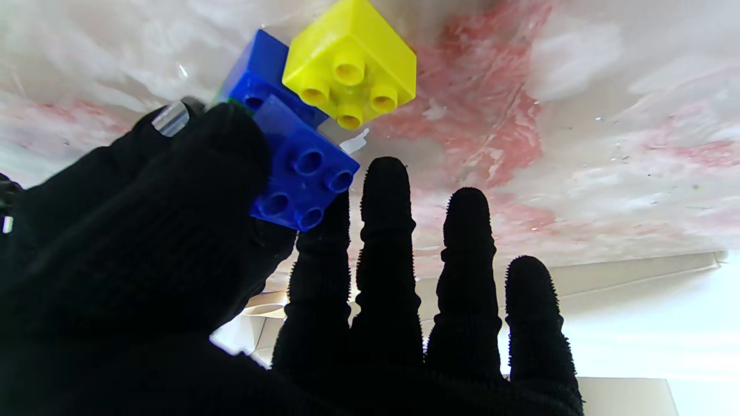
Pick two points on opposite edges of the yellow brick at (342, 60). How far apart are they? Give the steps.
Physical span ≈ 3.7 cm
Edges: (311, 25), (387, 112)
Span in the image = √((387 − 311)² + (112 − 25)²) = 116 px
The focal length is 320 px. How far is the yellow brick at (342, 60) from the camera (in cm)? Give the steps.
Distance from the camera = focal length × physical span / span in the image = 320 × 3.7 / 116 = 10.2 cm
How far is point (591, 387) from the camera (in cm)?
34.6
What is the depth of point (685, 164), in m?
0.183
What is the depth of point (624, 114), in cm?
14.6
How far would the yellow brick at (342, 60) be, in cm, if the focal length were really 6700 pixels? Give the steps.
Distance from the camera = focal length × physical span / span in the image = 6700 × 3.7 / 116 = 213.7 cm
